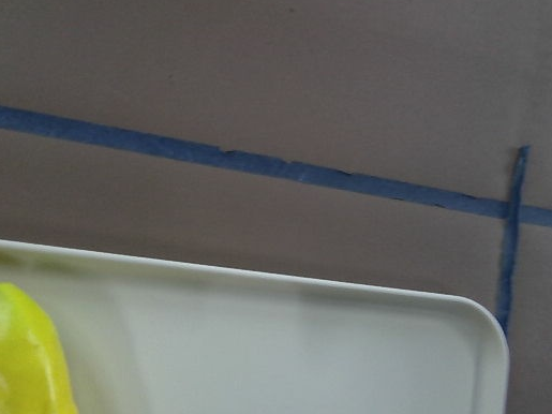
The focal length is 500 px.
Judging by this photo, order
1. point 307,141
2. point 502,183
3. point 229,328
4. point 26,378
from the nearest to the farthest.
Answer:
point 26,378, point 229,328, point 307,141, point 502,183

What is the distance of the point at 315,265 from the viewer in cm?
24.8

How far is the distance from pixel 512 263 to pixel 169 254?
0.19 metres

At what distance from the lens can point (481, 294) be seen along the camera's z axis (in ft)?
0.88

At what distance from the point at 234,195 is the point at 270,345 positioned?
74mm

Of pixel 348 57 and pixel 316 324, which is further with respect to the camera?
pixel 348 57

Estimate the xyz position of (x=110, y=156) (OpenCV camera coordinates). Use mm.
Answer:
(-75, -23, 231)

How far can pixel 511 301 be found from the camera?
273mm

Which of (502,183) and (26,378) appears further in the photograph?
(502,183)

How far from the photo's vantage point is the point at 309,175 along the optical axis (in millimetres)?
253

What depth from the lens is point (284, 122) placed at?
0.829 feet

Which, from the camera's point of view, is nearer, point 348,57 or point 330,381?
point 330,381

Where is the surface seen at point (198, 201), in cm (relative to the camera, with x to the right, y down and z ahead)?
(-3.7, -0.3, 23.8)

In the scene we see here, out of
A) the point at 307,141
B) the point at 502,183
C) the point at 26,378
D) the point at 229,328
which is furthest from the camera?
the point at 502,183

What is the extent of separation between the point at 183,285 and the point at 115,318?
0.03m

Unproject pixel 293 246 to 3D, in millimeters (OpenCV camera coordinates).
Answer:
(9, 19, 246)

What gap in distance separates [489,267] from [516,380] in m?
0.06

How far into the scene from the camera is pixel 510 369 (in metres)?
0.27

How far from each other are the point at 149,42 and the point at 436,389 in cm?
22.5

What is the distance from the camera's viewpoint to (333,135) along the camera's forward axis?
0.847 feet

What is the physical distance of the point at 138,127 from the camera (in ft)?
0.77

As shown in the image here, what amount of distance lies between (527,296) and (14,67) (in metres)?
0.28

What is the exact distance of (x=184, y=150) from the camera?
0.785 feet
